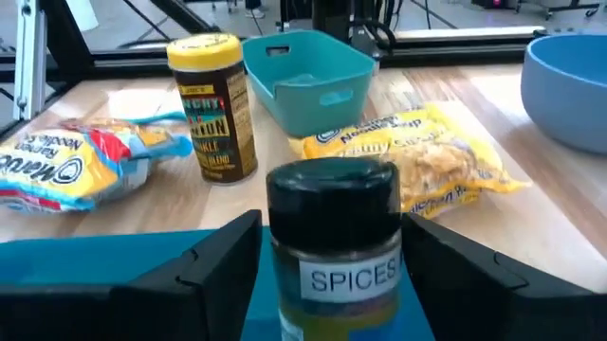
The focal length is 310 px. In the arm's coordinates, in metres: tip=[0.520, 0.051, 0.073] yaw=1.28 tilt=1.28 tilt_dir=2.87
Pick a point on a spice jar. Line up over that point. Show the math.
Spice jar: at (331, 236)
Spot straight below the gripper: (332, 224)
Offset right in the image ~ -0.003 m
Offset up in the image ~ -0.023 m
Image right, in the arm's axes = (cos(yaw), sin(yaw)) = (cos(1.28), sin(1.28)) = (0.287, 0.958)
Image up, in the arm's axes = (-sin(yaw), cos(yaw)) = (-0.958, 0.287)
Move = offset right * image right + offset up * image up = -0.003 * (0.287, 0.958) + (-0.023) * (-0.958, 0.287) = (0.021, -0.009) m
New position = tip + move = (0.520, 0.051) + (0.021, -0.009) = (0.541, 0.042) m
Length of the move = sqrt(0.021**2 + (-0.009)**2) = 0.023 m
Lined up already (within 0.02 m)? 0.023 >= 0.02, so no
